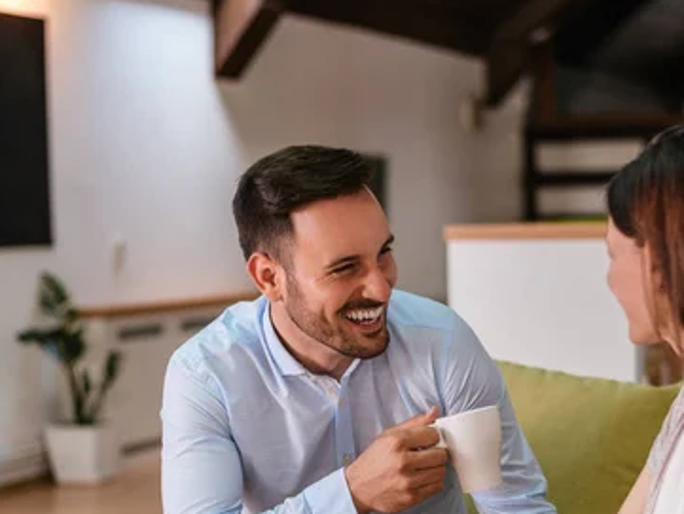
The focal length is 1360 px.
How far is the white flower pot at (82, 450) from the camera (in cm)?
600.4
